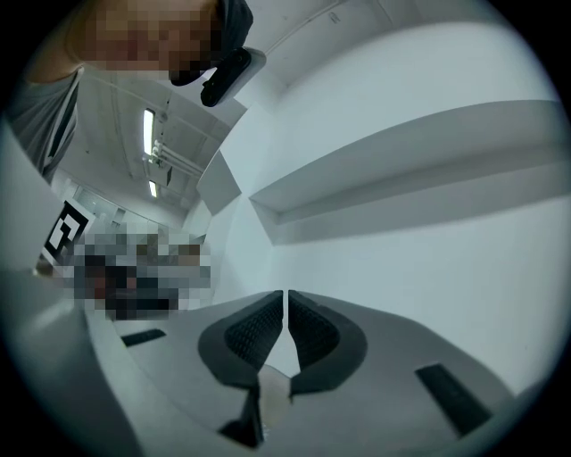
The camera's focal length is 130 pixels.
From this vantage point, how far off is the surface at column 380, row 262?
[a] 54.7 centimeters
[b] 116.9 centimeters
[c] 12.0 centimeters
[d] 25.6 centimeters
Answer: [d] 25.6 centimeters
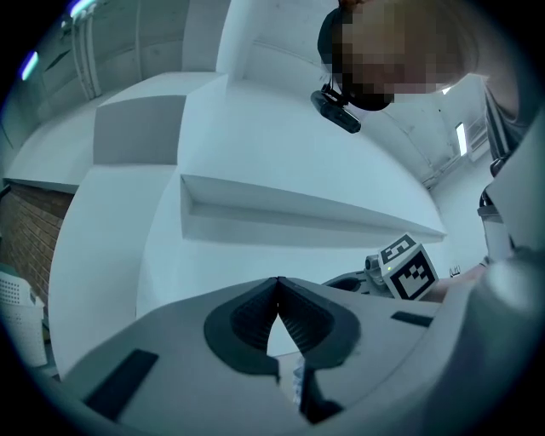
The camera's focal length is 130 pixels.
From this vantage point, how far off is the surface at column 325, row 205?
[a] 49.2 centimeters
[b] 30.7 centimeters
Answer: [a] 49.2 centimeters
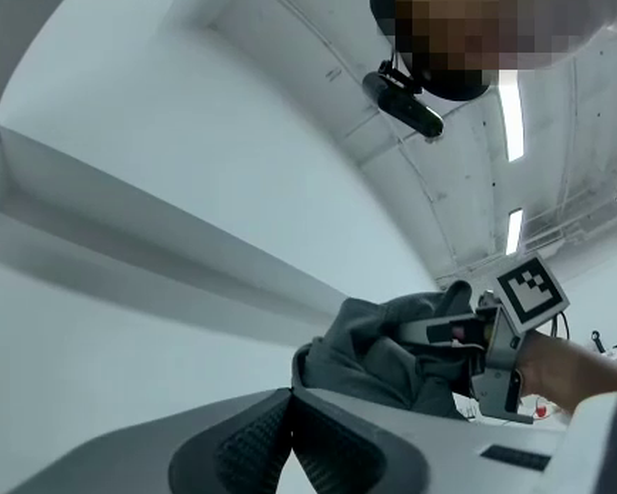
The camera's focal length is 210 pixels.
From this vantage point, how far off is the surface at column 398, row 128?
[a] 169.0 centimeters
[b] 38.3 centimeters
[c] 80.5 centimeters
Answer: [a] 169.0 centimeters
